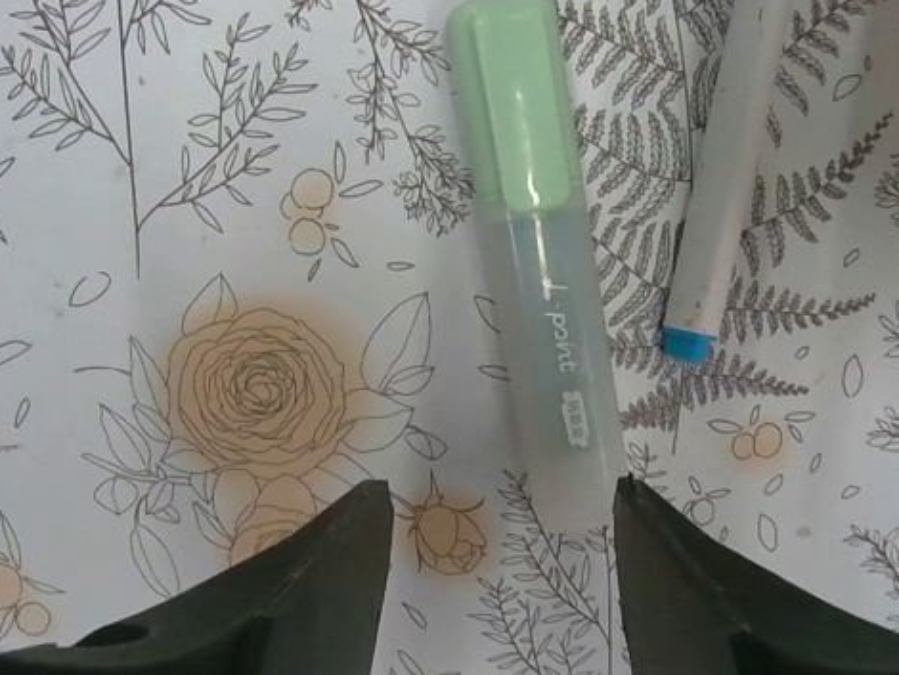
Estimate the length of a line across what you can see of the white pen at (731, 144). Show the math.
Real size: about 1.3 cm
Opposite edges: (702, 138), (760, 150)
Size in the image = sqrt((760 - 702)^2 + (150 - 138)^2) = 59 px
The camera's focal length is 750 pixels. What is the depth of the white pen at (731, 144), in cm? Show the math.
Distance = focal length * real size / size in the image = 750 * 1.3 / 59 = 16.5 cm
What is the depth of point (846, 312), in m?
0.186
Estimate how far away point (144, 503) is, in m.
0.176
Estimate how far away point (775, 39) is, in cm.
16.5
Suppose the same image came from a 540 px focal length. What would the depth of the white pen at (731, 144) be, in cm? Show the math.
Distance = focal length * real size / size in the image = 540 * 1.3 / 59 = 11.9 cm
